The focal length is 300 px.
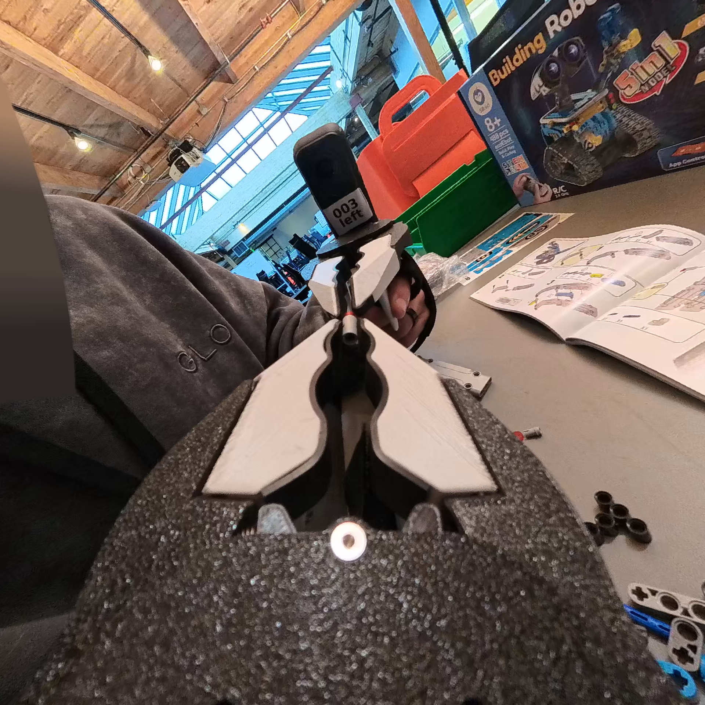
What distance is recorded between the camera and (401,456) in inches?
2.78

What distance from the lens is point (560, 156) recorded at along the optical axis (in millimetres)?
422

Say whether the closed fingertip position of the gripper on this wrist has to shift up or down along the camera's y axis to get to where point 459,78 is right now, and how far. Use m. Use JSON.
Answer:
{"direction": "up", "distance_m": 0.620}

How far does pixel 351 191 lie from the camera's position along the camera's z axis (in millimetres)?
258

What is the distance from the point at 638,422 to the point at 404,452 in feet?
0.597

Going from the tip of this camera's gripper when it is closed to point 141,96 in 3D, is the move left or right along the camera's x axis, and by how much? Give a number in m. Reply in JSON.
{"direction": "left", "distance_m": 2.675}

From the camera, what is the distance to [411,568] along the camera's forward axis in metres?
0.048

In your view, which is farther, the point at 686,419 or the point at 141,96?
the point at 141,96

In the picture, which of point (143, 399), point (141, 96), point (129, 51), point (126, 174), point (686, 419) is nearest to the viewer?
point (686, 419)

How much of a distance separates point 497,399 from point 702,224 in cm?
23.2

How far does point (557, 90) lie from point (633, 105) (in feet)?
0.290

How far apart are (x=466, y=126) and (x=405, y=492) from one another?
899 millimetres

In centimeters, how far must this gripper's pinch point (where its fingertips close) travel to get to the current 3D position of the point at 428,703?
13.0

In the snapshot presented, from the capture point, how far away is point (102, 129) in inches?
146.98

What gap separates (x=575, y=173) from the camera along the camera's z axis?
1.392ft

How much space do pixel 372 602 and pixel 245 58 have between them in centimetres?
602.7

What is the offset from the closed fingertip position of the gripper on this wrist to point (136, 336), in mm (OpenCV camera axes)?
(-187, 1, 105)

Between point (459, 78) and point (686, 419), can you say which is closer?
point (686, 419)

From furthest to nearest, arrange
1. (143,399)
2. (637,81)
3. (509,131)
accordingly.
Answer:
(509,131) > (637,81) > (143,399)

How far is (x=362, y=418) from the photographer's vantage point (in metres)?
0.351

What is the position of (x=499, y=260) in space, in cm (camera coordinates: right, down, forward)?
(22.1, -13.9, 44.5)

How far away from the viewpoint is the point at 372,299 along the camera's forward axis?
0.164m

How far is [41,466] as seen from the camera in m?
0.178

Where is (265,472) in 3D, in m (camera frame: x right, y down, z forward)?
(-0.020, 0.027, 0.067)

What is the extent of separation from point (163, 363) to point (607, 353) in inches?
13.94

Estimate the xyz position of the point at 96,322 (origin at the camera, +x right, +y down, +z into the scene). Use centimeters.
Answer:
(-20.4, -2.4, 23.5)

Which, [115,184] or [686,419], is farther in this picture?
[115,184]
